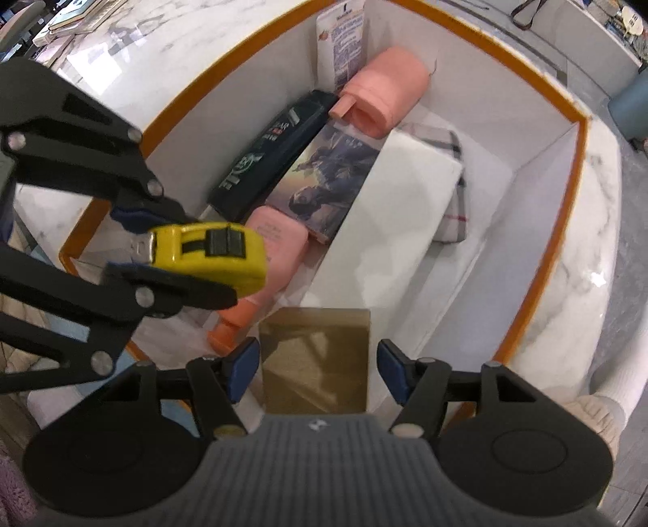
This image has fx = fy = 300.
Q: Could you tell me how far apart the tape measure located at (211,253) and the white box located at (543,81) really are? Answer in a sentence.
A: I'd say 25.4 centimetres.
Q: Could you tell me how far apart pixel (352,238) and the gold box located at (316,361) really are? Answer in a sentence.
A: I'd say 9.7 centimetres.
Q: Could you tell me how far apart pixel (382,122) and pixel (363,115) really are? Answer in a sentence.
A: I'd say 1.6 centimetres.
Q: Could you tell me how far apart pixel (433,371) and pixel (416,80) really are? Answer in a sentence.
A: I'd say 23.3 centimetres.
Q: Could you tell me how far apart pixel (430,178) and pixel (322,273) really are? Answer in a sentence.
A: I'd say 10.2 centimetres.
